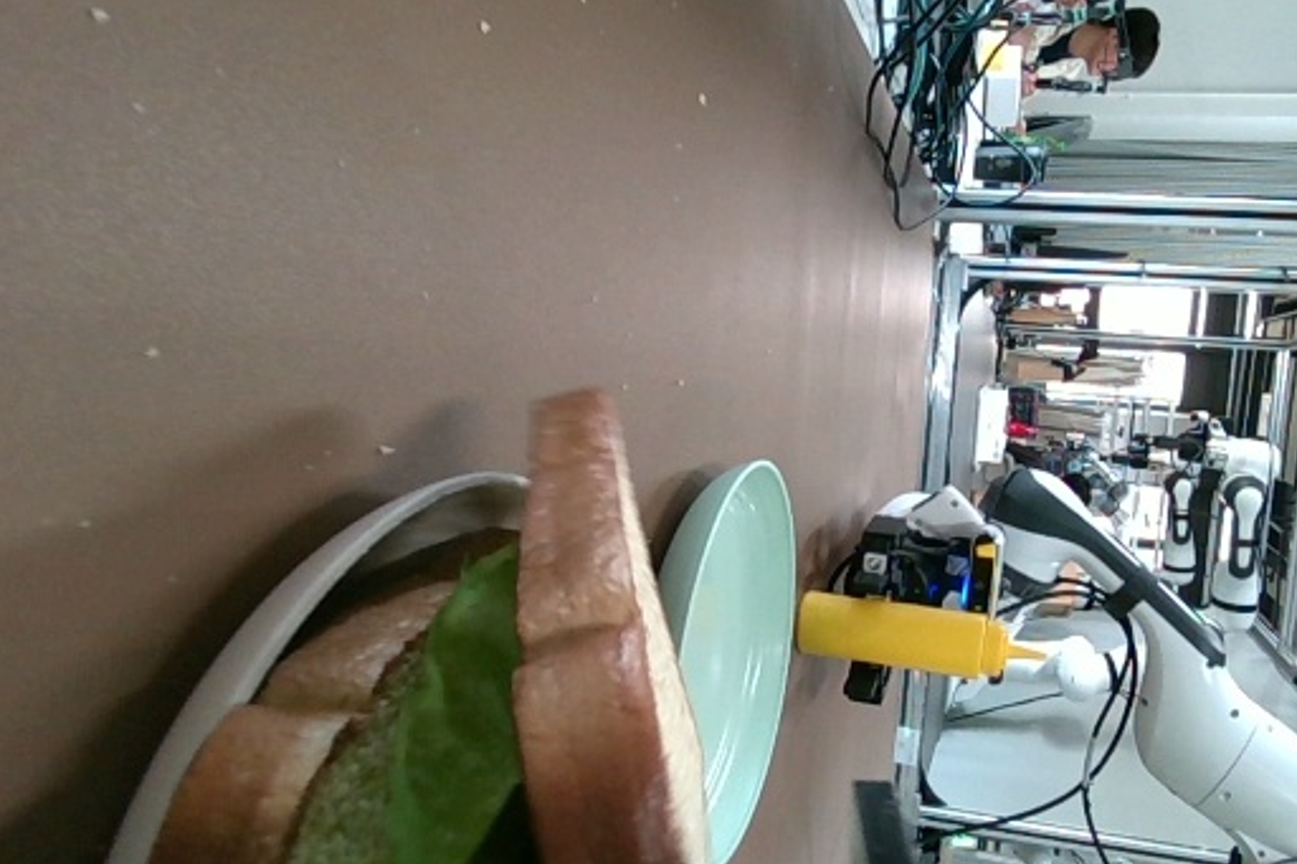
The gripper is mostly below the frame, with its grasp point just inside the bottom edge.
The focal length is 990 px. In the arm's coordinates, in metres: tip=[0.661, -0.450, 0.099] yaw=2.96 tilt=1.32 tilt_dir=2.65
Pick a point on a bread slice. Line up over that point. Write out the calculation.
Bread slice: pixel (611, 748)
Where the gripper would land: (404, 776)
Offset right in the image ≈ -0.027 m (as if seen from straight overhead; perspective puts the point's pixel right of the landing spot)
Offset up in the image ≈ 0.038 m
Image right, in the arm's axes = (cos(yaw), sin(yaw)) = (cos(2.96), sin(2.96)) = (-0.984, 0.181)
Image up, in the arm's axes = (-sin(yaw), cos(yaw)) = (-0.181, -0.984)
Move = offset right × image right + offset up × image up = -0.027 × (-0.984, 0.181) + 0.038 × (-0.181, -0.984) = (0.020, -0.042) m
New position = tip + move = (0.661, -0.450) + (0.020, -0.042) = (0.681, -0.492) m
Distance to move = √(0.020² + (-0.042)²) = 0.047 m
Already lined up (within 0.02 m)? 0.047 ≥ 0.02, so no
